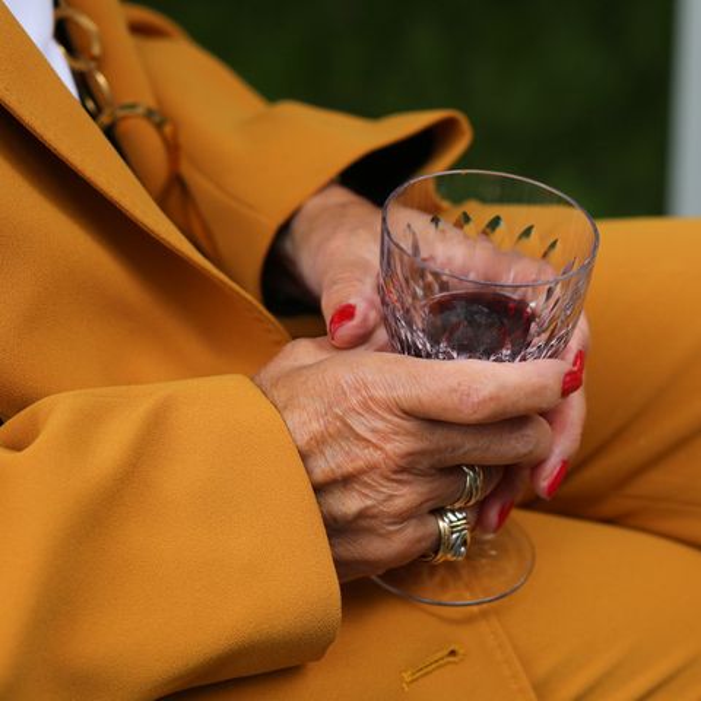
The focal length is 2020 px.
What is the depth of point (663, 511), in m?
0.788
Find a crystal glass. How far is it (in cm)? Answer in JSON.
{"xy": [481, 311], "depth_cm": 69.2}
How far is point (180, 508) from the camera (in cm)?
65.6
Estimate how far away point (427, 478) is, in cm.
69.8
